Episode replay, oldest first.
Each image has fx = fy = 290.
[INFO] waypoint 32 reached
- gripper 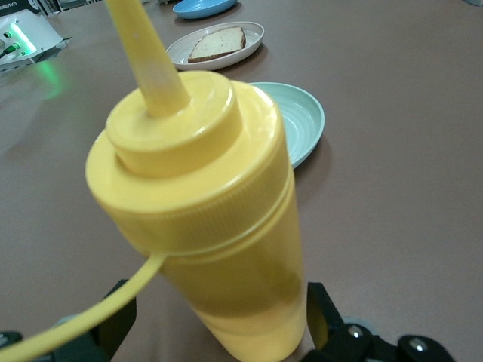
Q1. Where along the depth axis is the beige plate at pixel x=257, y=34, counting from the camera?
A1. The depth of the beige plate at pixel x=257, y=34 is 0.572 metres.

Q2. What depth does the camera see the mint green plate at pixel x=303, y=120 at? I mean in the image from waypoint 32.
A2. Along the camera's viewing axis, the mint green plate at pixel x=303, y=120 is 0.346 metres out.

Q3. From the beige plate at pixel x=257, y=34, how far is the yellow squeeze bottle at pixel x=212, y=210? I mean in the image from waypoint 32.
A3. The segment joining the beige plate at pixel x=257, y=34 and the yellow squeeze bottle at pixel x=212, y=210 has a length of 0.584 metres.

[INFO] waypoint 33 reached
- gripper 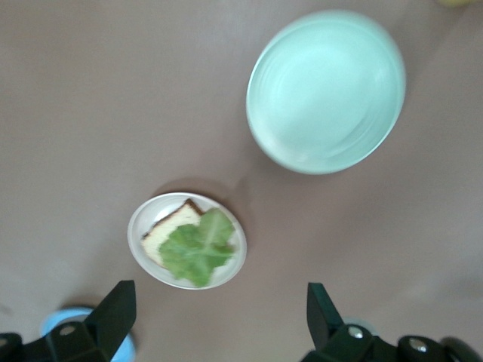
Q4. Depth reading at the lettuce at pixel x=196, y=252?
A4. Seen from the camera, the lettuce at pixel x=196, y=252 lies at a depth of 0.505 metres.

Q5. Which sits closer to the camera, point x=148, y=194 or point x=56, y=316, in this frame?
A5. Weighing point x=148, y=194 against point x=56, y=316 for camera distance, the nearer is point x=148, y=194.

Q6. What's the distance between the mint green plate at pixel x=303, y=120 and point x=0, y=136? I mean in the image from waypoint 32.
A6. The distance separating the mint green plate at pixel x=303, y=120 and point x=0, y=136 is roughly 0.542 metres.

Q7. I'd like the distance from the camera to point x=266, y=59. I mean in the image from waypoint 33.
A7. The camera depth at point x=266, y=59 is 0.370 metres.

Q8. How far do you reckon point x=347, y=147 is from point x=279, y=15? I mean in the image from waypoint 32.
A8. Straight-line distance, point x=347, y=147 to point x=279, y=15: 0.507 metres.

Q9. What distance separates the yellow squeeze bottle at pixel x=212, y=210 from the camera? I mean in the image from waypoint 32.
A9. The range from the camera to the yellow squeeze bottle at pixel x=212, y=210 is 0.071 metres.

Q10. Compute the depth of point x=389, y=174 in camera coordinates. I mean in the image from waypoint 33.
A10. The camera depth at point x=389, y=174 is 0.441 metres.

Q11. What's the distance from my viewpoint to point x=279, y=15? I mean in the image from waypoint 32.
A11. The depth of point x=279, y=15 is 0.676 metres.

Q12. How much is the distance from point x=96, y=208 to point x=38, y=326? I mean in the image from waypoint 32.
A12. Measured in 3D, the distance from point x=96, y=208 to point x=38, y=326 is 0.126 metres.

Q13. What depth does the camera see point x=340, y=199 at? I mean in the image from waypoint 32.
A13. From where the picture was taken, point x=340, y=199 is about 0.266 metres away.

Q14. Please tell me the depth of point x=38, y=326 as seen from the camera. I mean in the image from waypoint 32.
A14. From the lens, point x=38, y=326 is about 0.239 metres away.

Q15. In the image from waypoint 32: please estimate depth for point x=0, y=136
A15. Point x=0, y=136 appears at a camera distance of 0.525 metres.

